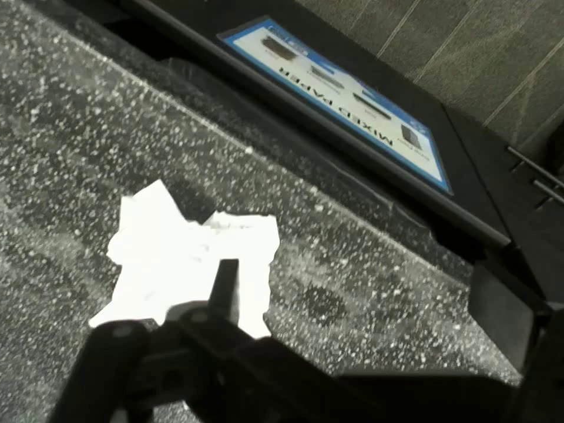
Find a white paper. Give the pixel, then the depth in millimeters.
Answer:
(173, 253), 302 millimeters

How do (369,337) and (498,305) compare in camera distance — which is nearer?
(498,305)

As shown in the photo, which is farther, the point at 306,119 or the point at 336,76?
the point at 336,76

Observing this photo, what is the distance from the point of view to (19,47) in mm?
250

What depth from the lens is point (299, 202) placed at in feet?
0.872

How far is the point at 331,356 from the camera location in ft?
1.063

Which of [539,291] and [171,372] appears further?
[539,291]

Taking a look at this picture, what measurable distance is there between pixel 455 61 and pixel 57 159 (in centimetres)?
93.3

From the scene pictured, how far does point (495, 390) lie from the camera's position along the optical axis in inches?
3.61

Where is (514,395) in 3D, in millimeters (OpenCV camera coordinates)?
(42, 33, 79)

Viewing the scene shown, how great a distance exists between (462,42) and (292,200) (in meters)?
0.879

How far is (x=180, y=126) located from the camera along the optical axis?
0.256 m

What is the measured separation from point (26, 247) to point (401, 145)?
0.381 meters

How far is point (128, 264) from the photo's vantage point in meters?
0.315

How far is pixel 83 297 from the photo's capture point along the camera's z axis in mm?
342

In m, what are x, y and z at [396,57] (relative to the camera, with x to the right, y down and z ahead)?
(0.263, -0.355, 1.000)

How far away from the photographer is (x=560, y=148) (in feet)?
3.191

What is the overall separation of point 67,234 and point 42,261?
0.041 meters
